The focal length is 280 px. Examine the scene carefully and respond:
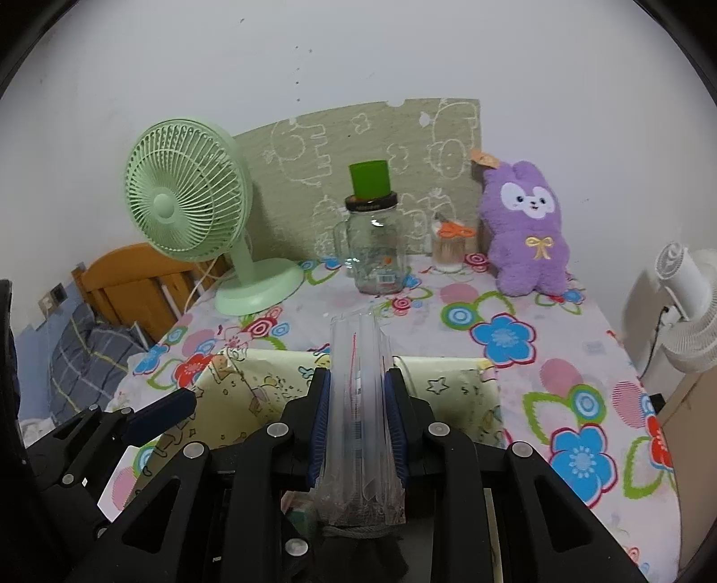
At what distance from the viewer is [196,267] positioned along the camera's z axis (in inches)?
22.50

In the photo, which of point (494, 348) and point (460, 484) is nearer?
point (460, 484)

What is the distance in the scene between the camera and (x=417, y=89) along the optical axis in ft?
1.10

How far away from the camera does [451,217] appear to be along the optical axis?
45.7cm

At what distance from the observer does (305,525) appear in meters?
0.12

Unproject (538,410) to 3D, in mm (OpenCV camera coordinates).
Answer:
(171, 97, 205)

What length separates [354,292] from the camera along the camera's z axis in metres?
0.43

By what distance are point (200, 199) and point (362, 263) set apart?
0.775 ft

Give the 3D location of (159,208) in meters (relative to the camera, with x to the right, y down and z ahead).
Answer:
(-0.254, -0.127, 0.273)

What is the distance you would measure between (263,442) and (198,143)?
32.9 centimetres

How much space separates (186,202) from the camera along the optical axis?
27.6cm

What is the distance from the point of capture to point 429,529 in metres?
0.14

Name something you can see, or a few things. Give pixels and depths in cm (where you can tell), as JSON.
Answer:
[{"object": "table", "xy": [538, 381], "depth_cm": 23.0}, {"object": "clear plastic bag", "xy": [359, 403]}, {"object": "yellow box", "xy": [466, 385], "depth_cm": 15.9}]

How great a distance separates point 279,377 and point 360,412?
0.10 metres

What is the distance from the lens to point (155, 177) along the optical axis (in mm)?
254

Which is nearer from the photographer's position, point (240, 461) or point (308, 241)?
point (240, 461)

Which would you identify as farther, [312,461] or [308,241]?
[308,241]

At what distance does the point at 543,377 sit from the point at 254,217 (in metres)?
0.56
